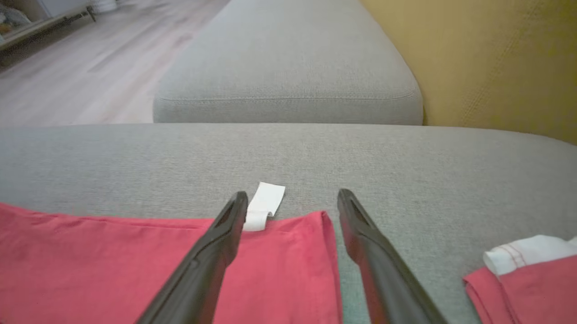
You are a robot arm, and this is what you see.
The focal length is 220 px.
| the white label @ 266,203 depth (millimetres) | 194 |
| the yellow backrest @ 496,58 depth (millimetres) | 308 |
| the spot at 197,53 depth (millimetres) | 492 |
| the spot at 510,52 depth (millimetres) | 292 |
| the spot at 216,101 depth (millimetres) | 410 |
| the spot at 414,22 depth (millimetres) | 496 |
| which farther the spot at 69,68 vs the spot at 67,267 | spot at 69,68 |
